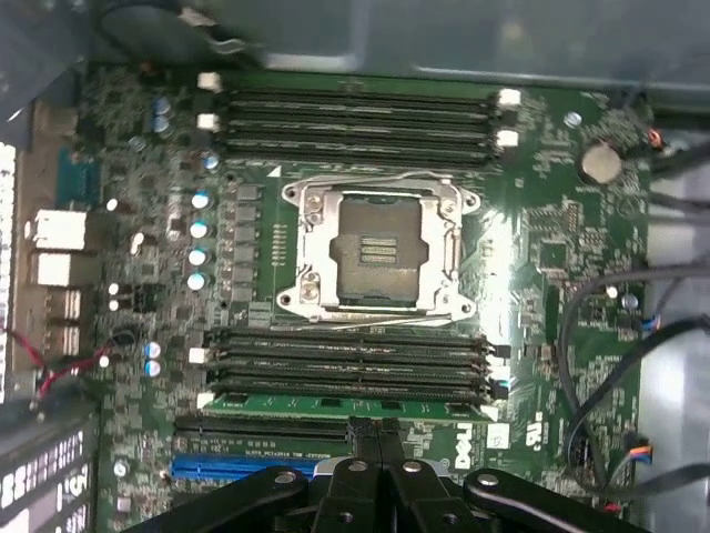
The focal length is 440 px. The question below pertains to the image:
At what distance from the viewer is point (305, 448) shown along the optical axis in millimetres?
231

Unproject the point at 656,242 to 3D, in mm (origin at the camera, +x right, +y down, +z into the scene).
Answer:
(165, -16, 235)

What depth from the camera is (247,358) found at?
228 mm

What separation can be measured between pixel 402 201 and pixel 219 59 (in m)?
0.12

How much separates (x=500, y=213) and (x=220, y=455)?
0.20 metres

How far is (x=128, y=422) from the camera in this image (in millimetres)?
231

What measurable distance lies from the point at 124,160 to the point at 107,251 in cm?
4.9

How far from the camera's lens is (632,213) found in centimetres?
23.3

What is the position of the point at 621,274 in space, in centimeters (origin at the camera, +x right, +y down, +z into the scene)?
(12.7, 0.2, 20.5)

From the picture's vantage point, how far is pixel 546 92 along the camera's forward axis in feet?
0.76

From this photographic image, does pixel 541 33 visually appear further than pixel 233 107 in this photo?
No

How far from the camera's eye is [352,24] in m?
0.19

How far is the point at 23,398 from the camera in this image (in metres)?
0.20

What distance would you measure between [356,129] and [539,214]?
0.352 feet

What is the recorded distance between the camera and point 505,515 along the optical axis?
0.300 feet

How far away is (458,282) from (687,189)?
139 mm

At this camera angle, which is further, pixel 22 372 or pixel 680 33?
pixel 22 372

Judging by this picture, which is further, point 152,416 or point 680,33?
point 152,416

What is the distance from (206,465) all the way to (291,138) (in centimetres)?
17.5

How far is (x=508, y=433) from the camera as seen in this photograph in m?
0.23

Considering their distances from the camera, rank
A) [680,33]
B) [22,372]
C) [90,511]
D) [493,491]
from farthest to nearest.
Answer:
[90,511]
[22,372]
[680,33]
[493,491]

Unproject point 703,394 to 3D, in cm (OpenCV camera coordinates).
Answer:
(19.1, 6.7, 23.6)

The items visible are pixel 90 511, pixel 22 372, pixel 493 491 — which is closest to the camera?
pixel 493 491
